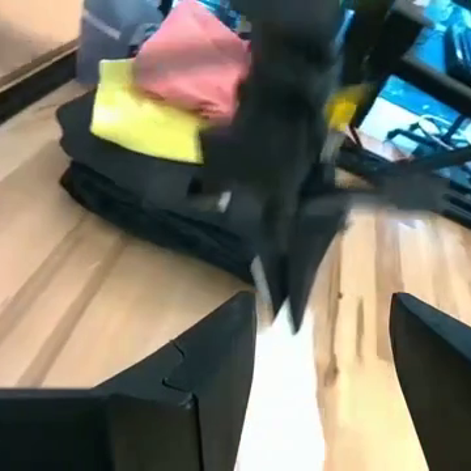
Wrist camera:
the pink cloth at <194, 56> side relative to gripper (left/right) = left
TCP to the pink cloth at <194, 56> along tool axis (meters) = 0.319
